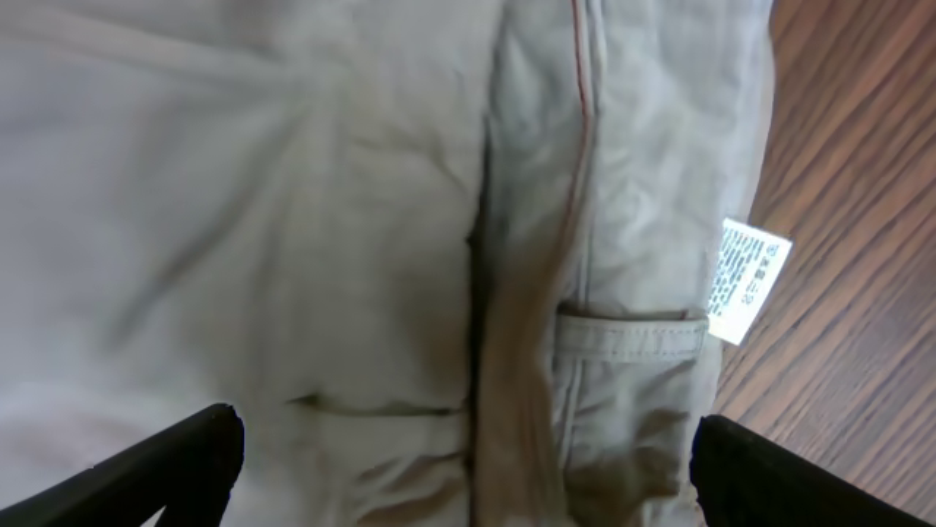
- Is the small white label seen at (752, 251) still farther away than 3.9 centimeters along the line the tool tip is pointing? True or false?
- True
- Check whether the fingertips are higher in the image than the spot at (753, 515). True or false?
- True.
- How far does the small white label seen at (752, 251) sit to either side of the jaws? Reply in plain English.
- The arm's lateral step to align the jaws with the small white label seen at (752, 251) is 10.3 centimeters right.
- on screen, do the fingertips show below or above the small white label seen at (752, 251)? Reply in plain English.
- The fingertips appear below the small white label seen at (752, 251) in the picture.
